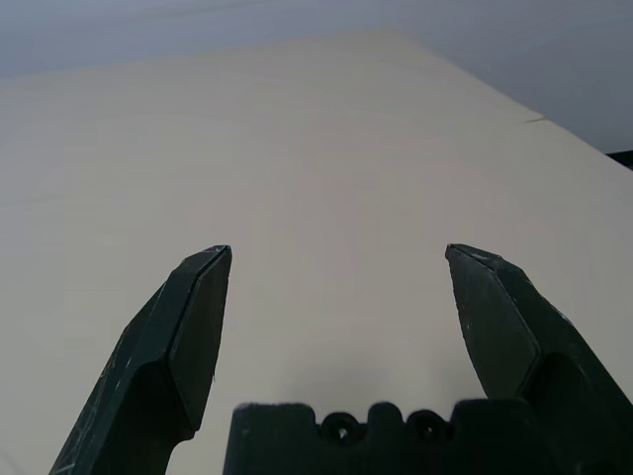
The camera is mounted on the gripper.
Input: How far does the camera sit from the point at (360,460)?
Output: 2.1 inches.
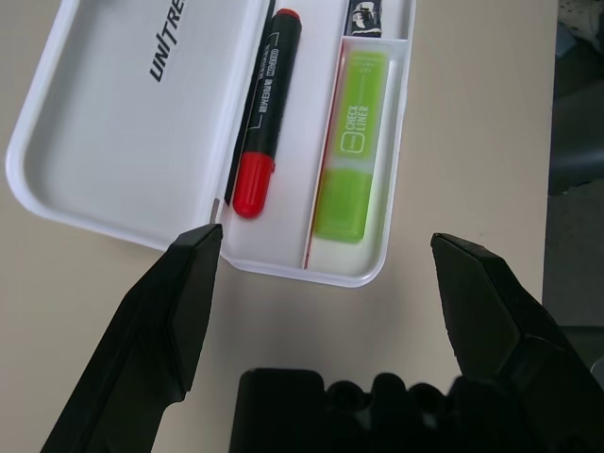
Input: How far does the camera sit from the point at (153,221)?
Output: 6.5 inches.
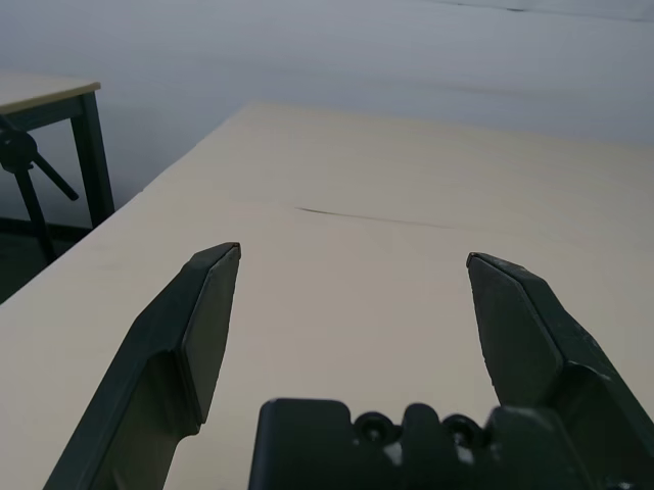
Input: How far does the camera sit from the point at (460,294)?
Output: 12.9 inches.
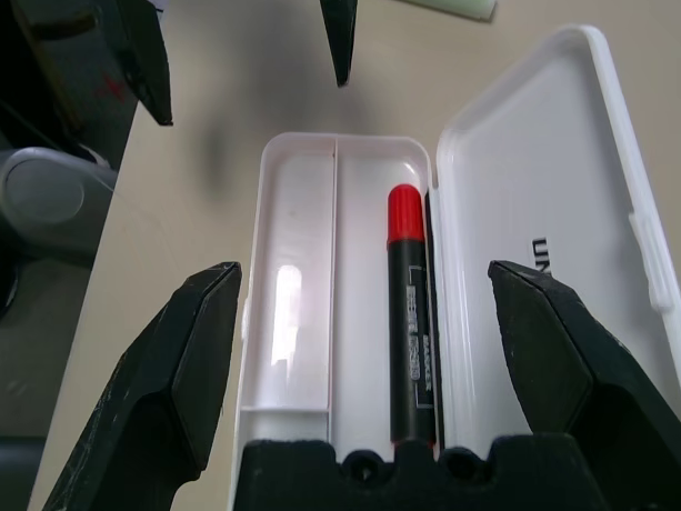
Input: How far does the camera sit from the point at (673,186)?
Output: 9.3 inches.
